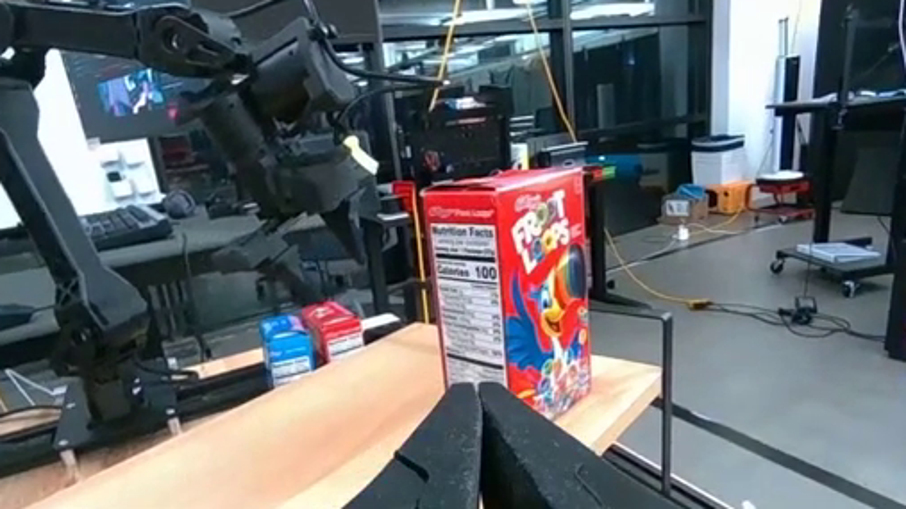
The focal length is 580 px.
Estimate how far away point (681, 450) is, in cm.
195.6
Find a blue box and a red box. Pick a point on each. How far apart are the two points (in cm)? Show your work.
Blue box: pixel (286, 342), depth ≈ 54.9 cm
Red box: pixel (506, 218), depth ≈ 27.4 cm
Gap in the image plane ≈ 18.7 cm
Depth gap = 54.9 - 27.4 = 27.5 cm
Total distance = sqrt(gap in the image plane^2 + depth gap^2) = sqrt(18.7^2 + 27.5^2) = 33.3 cm
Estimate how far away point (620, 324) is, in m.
3.049
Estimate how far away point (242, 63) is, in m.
0.488
